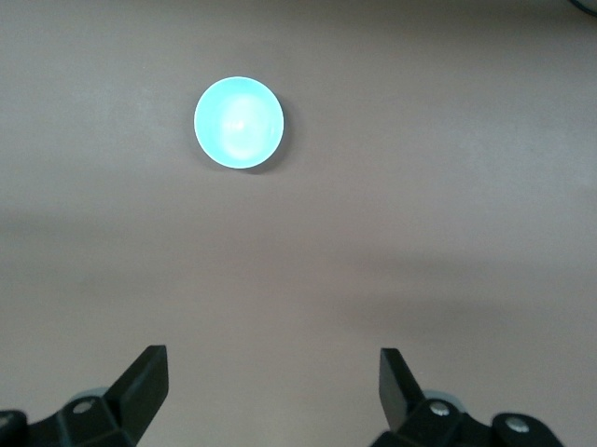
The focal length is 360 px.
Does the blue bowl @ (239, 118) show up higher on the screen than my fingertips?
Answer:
yes
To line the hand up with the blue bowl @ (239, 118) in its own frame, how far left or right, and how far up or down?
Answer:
7 cm to the left, 17 cm up
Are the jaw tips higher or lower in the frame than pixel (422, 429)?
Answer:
higher
